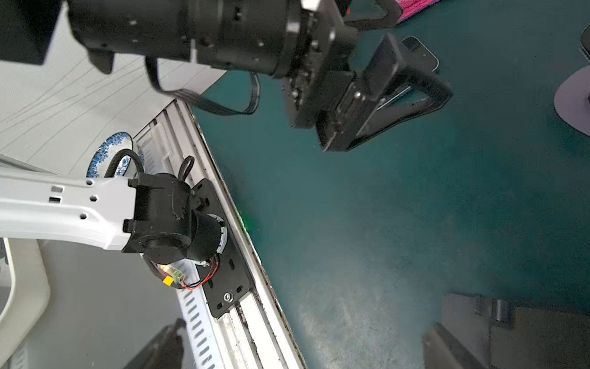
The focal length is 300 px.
Q: What's the z-distance of pixel (90, 1) from the camera? Tell me briefly.
A: 12.4 cm from the camera.
Q: What is the depth value of pixel (463, 21)? Answer in a sentence.
A: I'd estimate 39.5 cm.
Q: Please report how much more distance separates the camera from pixel (77, 359) than from pixel (35, 216). Answer in a sentence.
A: It's 22.0 cm deeper.
